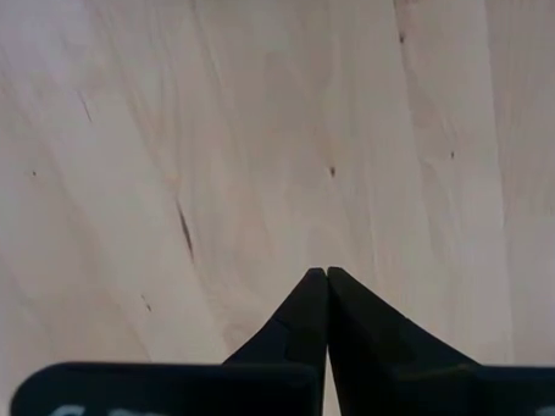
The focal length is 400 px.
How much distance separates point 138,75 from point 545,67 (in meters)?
0.217

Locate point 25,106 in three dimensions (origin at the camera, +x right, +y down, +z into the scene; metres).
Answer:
(-0.123, -0.049, 0.194)

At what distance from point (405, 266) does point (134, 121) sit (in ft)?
0.577

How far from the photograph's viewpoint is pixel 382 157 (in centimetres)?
21.9

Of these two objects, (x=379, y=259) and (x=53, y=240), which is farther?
(x=379, y=259)

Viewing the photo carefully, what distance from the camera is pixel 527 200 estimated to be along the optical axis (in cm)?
23.7

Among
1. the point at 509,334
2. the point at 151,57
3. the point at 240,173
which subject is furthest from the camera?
the point at 509,334

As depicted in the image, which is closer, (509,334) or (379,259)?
(379,259)

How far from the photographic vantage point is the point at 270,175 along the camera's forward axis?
216mm

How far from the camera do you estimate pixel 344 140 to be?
8.43 inches

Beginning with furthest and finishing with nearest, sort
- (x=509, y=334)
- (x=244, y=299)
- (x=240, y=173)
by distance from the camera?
(x=509, y=334) > (x=244, y=299) > (x=240, y=173)

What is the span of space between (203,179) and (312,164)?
6.0 centimetres

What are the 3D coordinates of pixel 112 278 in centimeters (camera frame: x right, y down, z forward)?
(-9.4, 4.0, 22.5)

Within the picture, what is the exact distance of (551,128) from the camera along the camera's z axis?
0.737 ft

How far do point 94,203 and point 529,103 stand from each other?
24.7 centimetres

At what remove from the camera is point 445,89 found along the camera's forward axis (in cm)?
21.2

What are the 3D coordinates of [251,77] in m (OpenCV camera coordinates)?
(-0.013, -0.066, 0.200)

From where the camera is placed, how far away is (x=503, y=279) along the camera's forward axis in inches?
9.95

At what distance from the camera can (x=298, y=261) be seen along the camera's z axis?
0.233 m

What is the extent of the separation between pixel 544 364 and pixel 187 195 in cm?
27.9

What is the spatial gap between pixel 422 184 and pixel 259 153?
9.6 cm

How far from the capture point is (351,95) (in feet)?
0.681

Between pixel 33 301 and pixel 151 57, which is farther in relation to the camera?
pixel 33 301
